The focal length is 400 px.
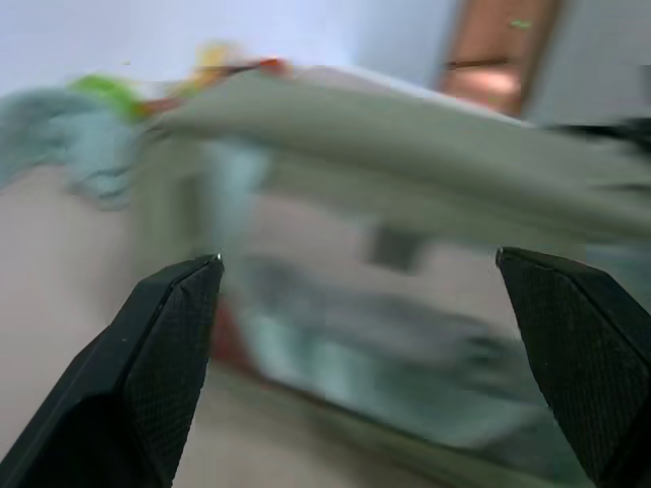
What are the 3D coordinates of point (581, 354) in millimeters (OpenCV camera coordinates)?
(46, 20, 70)

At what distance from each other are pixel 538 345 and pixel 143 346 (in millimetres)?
77

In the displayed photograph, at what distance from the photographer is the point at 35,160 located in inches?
15.83

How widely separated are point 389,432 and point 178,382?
0.15 meters

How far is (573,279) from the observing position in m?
0.07

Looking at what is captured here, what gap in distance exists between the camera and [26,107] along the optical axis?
0.38 m

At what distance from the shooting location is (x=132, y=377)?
0.06m

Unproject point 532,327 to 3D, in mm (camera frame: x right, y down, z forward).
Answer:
(45, 18, 87)

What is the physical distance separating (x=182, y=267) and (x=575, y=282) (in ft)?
0.26

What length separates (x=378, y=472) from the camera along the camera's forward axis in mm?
189

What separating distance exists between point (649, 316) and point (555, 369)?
19mm

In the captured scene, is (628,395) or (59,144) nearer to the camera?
(628,395)

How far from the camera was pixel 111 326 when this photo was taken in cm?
6.6

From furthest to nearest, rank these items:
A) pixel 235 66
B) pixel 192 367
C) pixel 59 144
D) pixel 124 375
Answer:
1. pixel 235 66
2. pixel 59 144
3. pixel 192 367
4. pixel 124 375

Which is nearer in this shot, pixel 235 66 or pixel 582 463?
pixel 582 463

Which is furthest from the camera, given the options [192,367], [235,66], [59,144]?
[235,66]

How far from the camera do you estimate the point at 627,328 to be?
0.205ft

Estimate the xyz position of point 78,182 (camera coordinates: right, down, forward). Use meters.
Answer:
(-0.227, -0.057, 0.365)

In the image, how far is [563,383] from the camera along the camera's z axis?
7.5 cm

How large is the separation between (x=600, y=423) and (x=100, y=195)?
40.0 centimetres

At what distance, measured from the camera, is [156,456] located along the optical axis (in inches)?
2.50

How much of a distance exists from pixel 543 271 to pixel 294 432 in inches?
6.26

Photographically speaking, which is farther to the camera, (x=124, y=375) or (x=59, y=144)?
(x=59, y=144)
